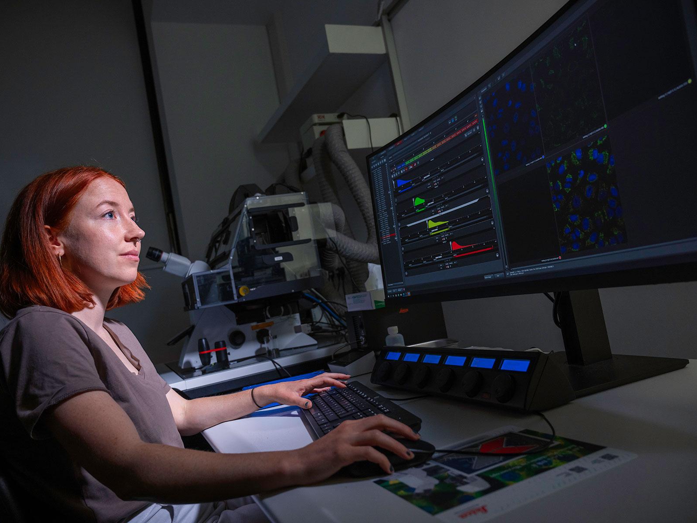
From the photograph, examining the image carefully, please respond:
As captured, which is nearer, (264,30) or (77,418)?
(77,418)

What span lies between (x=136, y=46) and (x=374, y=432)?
3556mm

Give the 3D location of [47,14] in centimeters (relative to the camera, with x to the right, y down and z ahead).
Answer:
(-198, -162, 313)

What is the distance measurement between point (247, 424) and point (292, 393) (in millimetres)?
111

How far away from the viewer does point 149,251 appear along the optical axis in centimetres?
174

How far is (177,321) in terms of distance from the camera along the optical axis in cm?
300

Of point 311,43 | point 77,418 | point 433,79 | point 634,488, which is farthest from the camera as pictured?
point 311,43

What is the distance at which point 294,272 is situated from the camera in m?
1.82

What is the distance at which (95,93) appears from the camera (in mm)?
3188

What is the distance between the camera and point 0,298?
0.89 m

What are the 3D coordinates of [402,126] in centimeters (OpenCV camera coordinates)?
(20, -51, 186)

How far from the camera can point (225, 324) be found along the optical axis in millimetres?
1790

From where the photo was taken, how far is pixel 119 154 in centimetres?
320

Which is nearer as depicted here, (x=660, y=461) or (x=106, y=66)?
(x=660, y=461)

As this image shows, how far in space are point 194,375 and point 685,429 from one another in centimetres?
132

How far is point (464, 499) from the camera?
49 cm

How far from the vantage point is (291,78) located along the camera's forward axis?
118 inches

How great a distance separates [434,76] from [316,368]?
1071 mm

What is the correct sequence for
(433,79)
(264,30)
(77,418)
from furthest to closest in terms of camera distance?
1. (264,30)
2. (433,79)
3. (77,418)

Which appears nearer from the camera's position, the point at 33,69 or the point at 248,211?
the point at 248,211

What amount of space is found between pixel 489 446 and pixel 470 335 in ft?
3.45

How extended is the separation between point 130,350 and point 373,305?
0.67m

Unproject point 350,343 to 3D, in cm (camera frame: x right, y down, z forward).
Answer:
(1, 26, 156)
